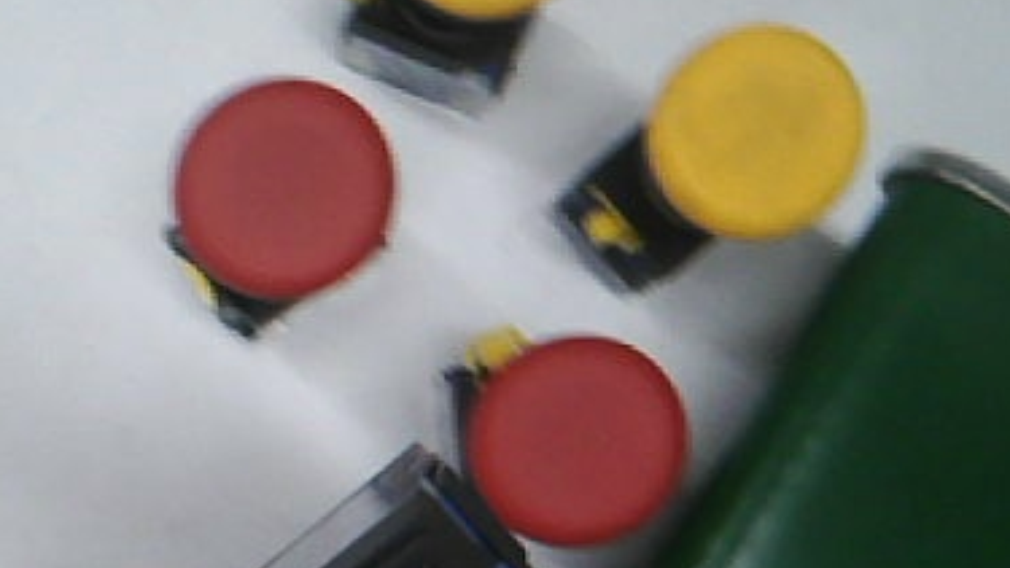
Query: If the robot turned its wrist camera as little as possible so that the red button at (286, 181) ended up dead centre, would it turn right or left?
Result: left
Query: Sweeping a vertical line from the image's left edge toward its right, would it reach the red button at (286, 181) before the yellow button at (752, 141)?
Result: yes
